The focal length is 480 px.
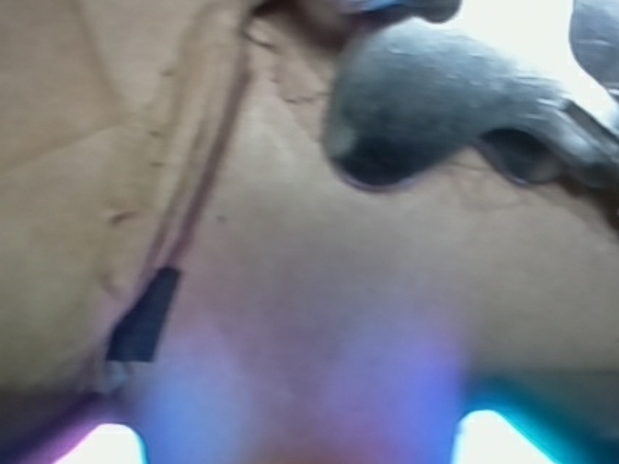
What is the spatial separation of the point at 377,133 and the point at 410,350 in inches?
1.11

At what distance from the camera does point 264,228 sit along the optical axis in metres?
0.062

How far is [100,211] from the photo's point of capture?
6.1cm

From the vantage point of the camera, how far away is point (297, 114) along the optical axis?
0.062m

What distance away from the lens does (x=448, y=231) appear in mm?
62

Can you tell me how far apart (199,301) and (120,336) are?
1.2 centimetres

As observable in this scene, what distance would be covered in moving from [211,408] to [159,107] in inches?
1.59

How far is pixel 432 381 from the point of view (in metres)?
0.062

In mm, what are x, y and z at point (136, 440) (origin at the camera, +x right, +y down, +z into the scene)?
(-24, 29, 63)

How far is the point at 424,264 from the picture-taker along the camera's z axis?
6.2cm

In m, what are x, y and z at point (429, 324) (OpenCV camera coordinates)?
(0.016, 0.012, 0.062)

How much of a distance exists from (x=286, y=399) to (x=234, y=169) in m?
0.031

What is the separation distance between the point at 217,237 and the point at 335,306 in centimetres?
1.8

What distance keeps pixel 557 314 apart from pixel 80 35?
0.238 ft

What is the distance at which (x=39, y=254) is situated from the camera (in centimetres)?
6.0

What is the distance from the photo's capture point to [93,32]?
6.1cm

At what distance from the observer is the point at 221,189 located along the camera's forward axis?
62 millimetres

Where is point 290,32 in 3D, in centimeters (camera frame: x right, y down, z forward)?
(-0.2, -2.5, 6.0)
